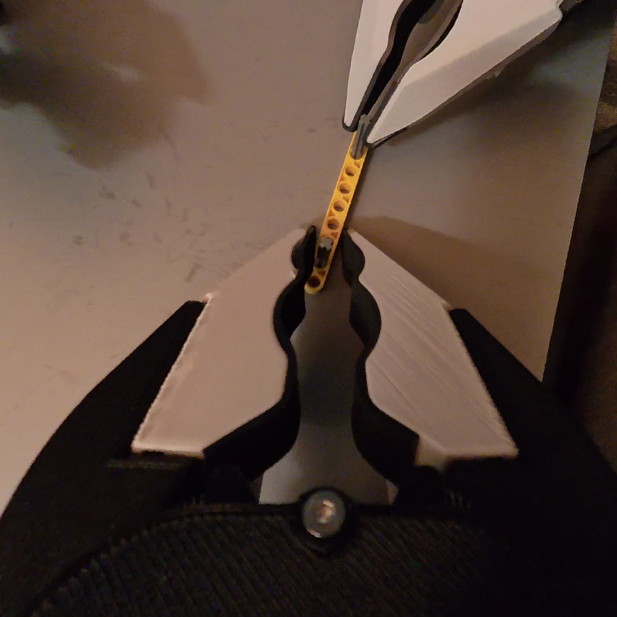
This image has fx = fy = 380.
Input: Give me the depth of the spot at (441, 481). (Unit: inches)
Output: About 2.4in.
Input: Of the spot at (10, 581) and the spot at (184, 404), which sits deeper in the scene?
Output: Probably the spot at (184, 404).
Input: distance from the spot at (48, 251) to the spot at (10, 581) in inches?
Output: Around 4.9in, point to point.
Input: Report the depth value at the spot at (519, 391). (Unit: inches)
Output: Around 2.9in.
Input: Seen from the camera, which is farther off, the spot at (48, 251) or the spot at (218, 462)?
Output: The spot at (48, 251) is further away.
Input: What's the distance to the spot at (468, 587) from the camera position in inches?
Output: I'd say 1.9in.
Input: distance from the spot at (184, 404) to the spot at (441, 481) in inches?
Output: Approximately 1.9in.
